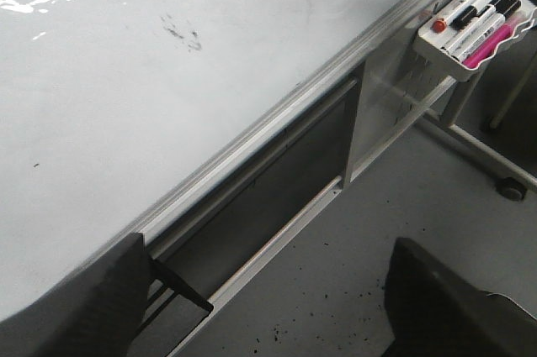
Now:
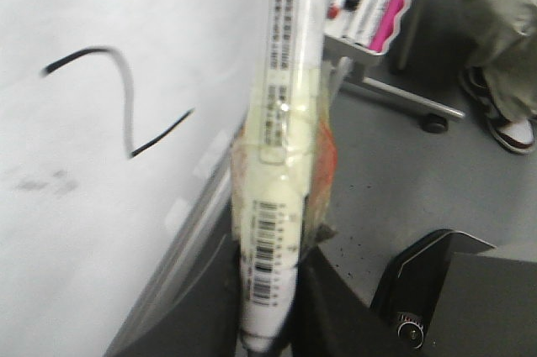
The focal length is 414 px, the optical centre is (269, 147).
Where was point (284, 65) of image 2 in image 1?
out of view
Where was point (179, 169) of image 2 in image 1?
[274, 74]
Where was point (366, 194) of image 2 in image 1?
[419, 235]
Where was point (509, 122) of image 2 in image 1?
out of view
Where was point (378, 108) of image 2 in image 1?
[457, 158]
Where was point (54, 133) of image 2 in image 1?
[202, 2]
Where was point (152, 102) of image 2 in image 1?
[273, 11]
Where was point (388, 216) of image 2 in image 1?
hidden
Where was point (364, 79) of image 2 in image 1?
[451, 125]
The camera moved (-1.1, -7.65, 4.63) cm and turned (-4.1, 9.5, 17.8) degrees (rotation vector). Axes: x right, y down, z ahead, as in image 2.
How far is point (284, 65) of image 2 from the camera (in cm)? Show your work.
Match in image 1: out of view, so can't triangulate
Depth ≈ 8.6 cm
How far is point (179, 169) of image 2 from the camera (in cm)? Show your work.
Match in image 1: (274, 74)
Lens distortion: small
With the camera's turn undone = (274, 74) rotated by (4.1, -9.5, -17.8) degrees = (177, 55)
Disparity in y = 55 − 169 = -114 px
Pixels from centre = 55 − 147 = -92 px
Depth = (focal length × move down − pixels from centre × move ahead) / disparity = (414 × (-7.65) − (-92) × 4.63) / (-114) = (-3167.1 − (-425.96)) / (-114) = -2741.14 / (-114) = 24.0 cm
